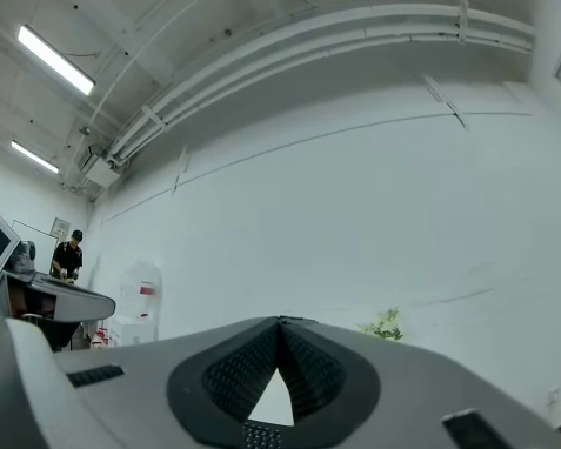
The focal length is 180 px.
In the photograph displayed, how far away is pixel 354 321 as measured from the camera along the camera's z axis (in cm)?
76.3

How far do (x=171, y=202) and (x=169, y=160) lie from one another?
1007 millimetres

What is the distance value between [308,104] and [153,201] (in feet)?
7.300

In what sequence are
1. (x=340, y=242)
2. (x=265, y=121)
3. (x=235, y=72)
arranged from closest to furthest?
1. (x=340, y=242)
2. (x=235, y=72)
3. (x=265, y=121)

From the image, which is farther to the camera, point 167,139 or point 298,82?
point 167,139

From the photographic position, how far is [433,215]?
79.6 cm

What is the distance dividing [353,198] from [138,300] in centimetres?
187.6

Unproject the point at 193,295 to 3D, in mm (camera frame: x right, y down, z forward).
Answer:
(-655, 537, 1205)

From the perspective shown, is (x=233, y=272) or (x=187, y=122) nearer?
(x=233, y=272)

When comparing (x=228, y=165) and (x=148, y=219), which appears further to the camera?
(x=148, y=219)

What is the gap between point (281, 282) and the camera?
990 mm

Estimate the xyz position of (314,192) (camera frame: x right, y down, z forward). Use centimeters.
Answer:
(22.4, -21.3, 114.7)

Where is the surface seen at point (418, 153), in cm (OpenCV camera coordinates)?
(90.3, -46.9, 96.1)

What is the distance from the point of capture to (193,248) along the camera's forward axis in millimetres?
1391

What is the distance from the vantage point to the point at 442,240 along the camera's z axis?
73.2cm

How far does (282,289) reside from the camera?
0.970 metres

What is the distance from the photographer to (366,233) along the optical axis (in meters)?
0.914

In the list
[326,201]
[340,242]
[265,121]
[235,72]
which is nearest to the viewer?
[340,242]

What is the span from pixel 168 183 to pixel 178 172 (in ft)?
0.672

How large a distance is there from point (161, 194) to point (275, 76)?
7.621 ft

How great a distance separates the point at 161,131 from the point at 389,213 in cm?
266.2

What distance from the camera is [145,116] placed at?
1703 mm

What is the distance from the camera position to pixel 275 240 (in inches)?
43.98
